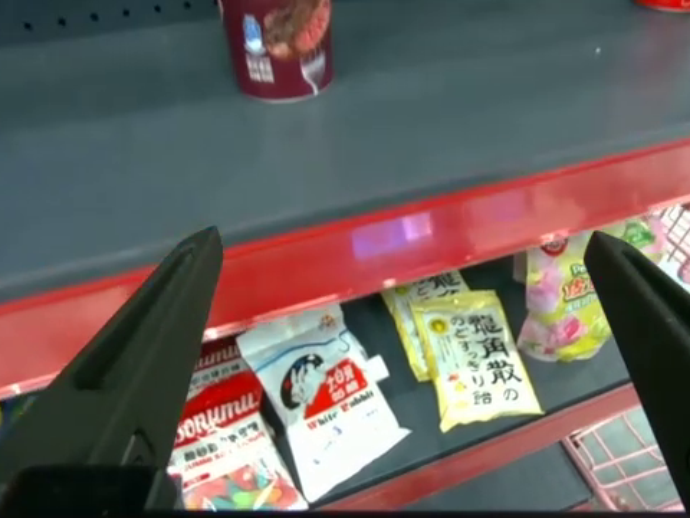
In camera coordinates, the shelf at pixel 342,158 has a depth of 25.8cm.
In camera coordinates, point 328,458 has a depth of 53.2cm.
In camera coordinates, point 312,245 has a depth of 22.5cm.
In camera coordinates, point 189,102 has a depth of 31.6cm.
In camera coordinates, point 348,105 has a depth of 30.0cm.
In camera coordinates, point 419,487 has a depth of 54.5cm.
